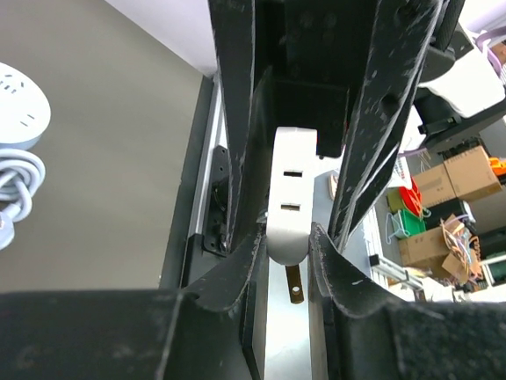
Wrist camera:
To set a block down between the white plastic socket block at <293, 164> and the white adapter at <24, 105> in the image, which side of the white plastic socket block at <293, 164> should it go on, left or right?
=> left
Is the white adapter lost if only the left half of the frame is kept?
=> no
